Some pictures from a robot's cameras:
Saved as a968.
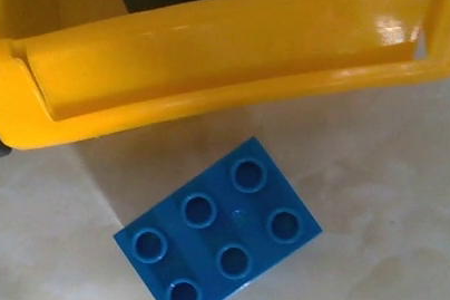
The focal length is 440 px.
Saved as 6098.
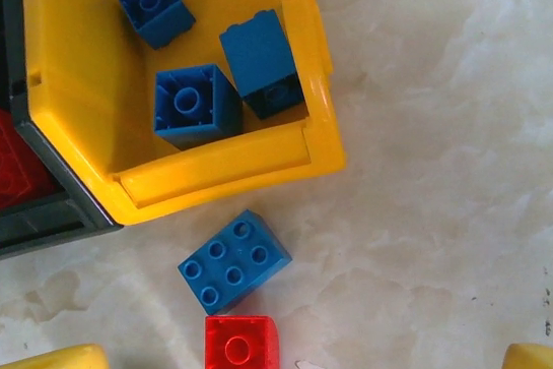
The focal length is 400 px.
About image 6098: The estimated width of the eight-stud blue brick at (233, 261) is 33 mm.
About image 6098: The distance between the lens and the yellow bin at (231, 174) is 188 mm.
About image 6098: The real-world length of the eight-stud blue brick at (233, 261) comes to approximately 49 mm.
